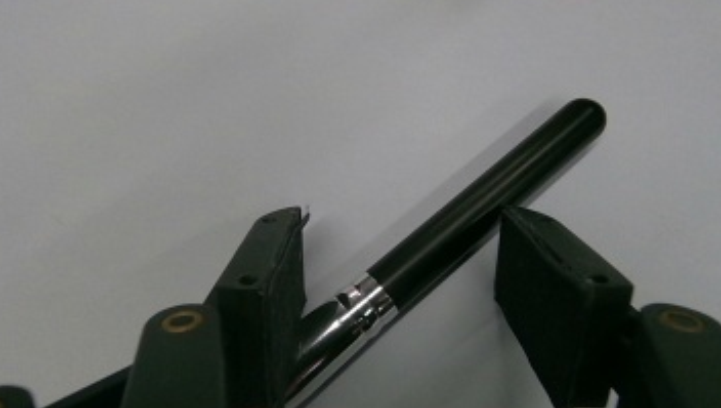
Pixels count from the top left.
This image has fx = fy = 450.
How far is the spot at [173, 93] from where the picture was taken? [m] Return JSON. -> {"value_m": 0.127}
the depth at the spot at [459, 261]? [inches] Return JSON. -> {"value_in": 3.6}
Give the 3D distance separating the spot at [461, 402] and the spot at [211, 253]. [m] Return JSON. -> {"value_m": 0.069}
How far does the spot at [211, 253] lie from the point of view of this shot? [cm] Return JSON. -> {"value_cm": 11.0}
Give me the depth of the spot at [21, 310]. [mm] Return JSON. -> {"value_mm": 106}
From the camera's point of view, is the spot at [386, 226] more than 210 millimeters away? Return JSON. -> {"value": false}
